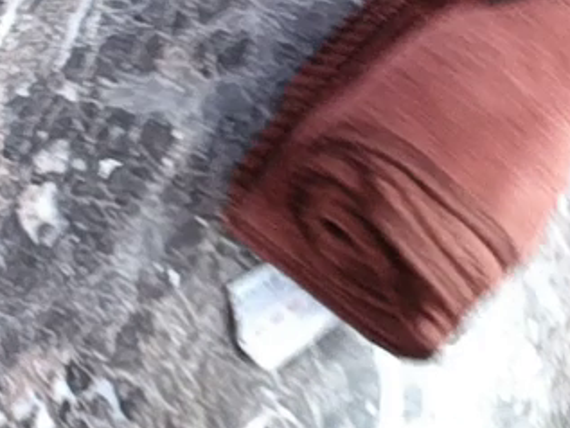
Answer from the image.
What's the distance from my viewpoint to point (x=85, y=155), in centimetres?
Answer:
about 16.4cm
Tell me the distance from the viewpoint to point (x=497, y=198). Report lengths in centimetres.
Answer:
about 12.3cm
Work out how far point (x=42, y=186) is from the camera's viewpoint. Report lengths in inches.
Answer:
about 6.3in
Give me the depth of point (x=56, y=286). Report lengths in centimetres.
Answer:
about 15.5cm
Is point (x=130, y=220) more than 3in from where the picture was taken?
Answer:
yes
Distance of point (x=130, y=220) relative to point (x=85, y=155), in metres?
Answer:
about 0.022m
